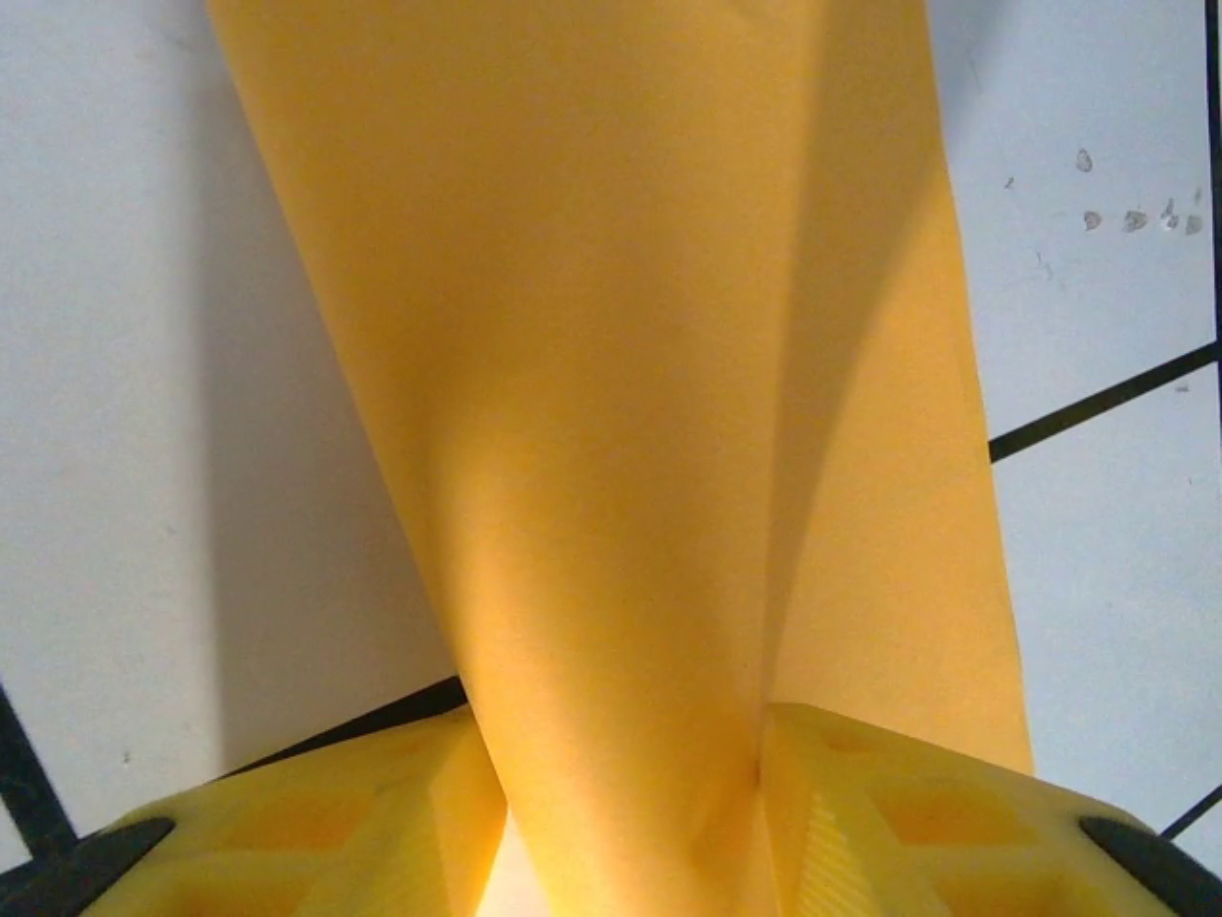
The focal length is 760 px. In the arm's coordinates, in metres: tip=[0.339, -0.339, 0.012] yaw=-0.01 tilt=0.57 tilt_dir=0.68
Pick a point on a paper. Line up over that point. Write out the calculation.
Paper: pixel (631, 383)
Spot straight below the gripper: (614, 734)
Error right in the picture ≈ 0.002 m
Error up in the picture ≈ 0.043 m
Picture right, in the arm's axes = (cos(yaw), sin(yaw)) = (cos(-0.01), sin(-0.01)) = (1.000, -0.010)
Picture up, in the arm's axes = (-sin(yaw), cos(yaw)) = (0.010, 1.000)
Move = error right × picture right + error up × picture up = 0.002 × (1.000, -0.010) + 0.043 × (0.010, 1.000) = (0.002, 0.043) m
Goal = tip + move = (0.339, -0.339) + (0.002, 0.043) = (0.341, -0.296) m
Distance to move = √(0.002² + 0.043²) = 0.043 m
Lined up already (within 0.02 m)? 0.043 ≥ 0.02, so no
